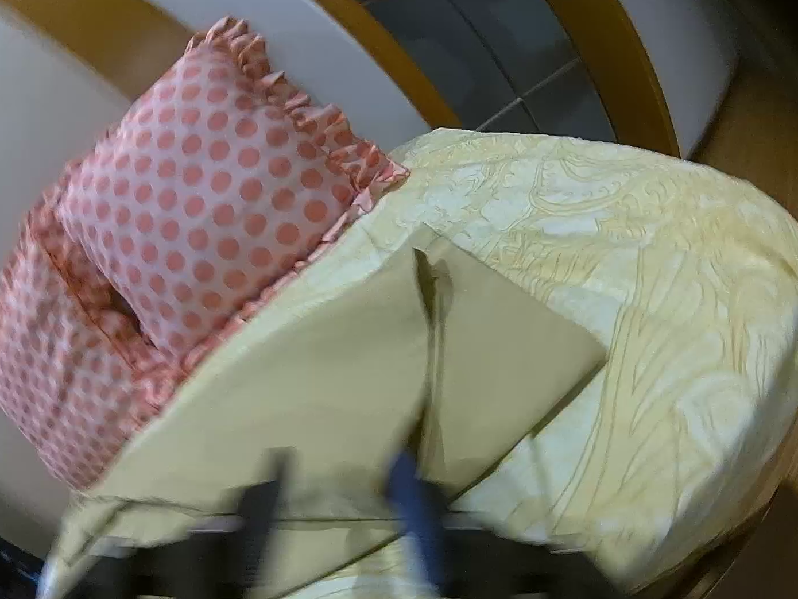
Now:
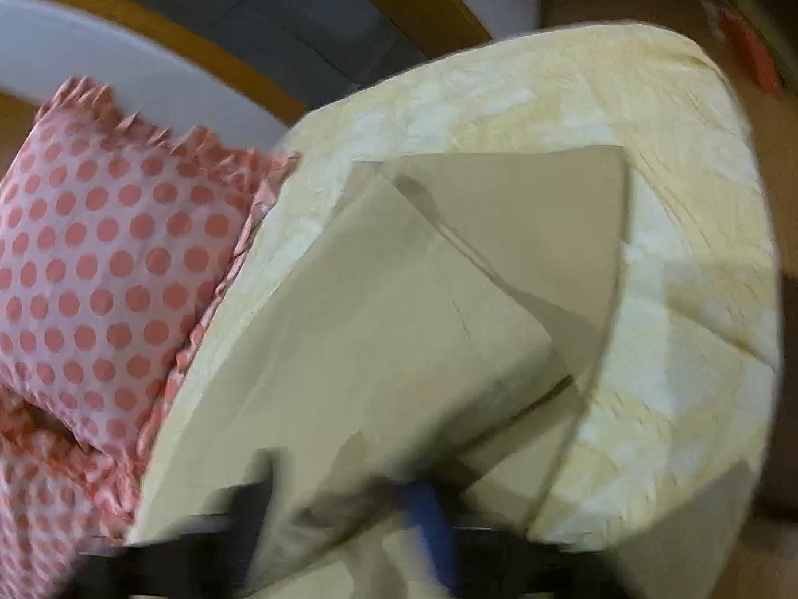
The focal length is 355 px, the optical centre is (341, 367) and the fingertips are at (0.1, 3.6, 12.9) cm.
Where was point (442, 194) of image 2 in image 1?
[459, 297]
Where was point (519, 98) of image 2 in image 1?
[582, 228]
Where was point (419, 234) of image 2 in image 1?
[412, 329]
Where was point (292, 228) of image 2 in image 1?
[364, 250]
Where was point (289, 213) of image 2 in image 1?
[370, 232]
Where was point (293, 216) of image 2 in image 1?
[371, 238]
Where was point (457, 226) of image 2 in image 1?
[447, 333]
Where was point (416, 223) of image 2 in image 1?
[414, 319]
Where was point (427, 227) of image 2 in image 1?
[421, 325]
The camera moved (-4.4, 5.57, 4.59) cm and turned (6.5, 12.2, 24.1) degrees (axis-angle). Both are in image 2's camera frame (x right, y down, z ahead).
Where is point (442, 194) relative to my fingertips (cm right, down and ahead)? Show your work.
Same point in image 1: (459, 297)
Lens distortion: too large to triangulate
Depth by eye ≈ 15.7 cm
Right of the camera ≈ 5.0 cm
Down from the camera ≈ -8.6 cm
Offset = (right, down, depth) - fingertips = (5.0, -8.6, 15.7) - (0.1, 3.6, 12.9) = (4.9, -12.2, 2.8) cm
Would closing now pinch that exact spot? no
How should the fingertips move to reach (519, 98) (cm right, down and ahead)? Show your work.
Same point in image 1: (582, 228)
Lens distortion: too large to triangulate
Depth by eye ≈ 14.0 cm
Right of the camera ≈ 10.2 cm
Down from the camera ≈ -15.4 cm
Offset = (right, down, depth) - fingertips = (10.2, -15.4, 14.0) - (0.1, 3.6, 12.9) = (10.1, -19.0, 1.1) cm
Would closing now pinch that exact spot? no
